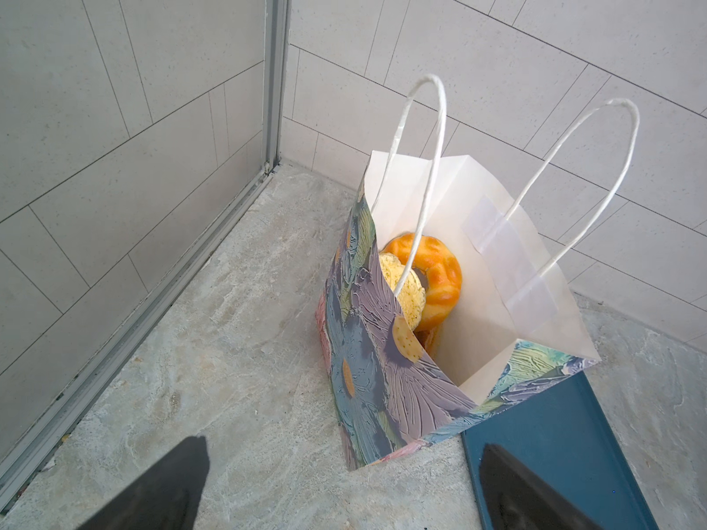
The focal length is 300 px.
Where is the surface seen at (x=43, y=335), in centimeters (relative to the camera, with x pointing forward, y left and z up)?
(30.3, 33.1, -7.0)

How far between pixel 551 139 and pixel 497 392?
510 millimetres

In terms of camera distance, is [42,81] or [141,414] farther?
[141,414]

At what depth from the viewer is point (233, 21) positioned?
0.43m

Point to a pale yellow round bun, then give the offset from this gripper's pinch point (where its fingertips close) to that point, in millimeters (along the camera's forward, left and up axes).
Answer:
(412, 294), offset (241, -69, 24)

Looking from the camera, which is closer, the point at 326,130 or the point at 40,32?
the point at 40,32

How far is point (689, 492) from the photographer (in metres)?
0.46

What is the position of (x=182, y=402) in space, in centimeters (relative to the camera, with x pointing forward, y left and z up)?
(33.7, 20.2, -15.2)

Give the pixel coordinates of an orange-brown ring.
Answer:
[438, 270]

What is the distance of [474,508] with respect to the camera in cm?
36.0

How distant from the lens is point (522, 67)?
1.586 feet

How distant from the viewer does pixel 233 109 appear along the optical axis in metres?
0.50

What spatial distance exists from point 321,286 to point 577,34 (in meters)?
0.50

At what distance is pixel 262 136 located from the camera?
612 mm

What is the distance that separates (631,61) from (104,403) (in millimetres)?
801

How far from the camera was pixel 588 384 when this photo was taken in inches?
20.54

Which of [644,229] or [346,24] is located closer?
[346,24]

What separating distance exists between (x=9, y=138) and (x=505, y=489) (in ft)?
1.22

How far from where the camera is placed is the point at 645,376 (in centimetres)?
58.9

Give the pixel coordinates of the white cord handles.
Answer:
(442,121)
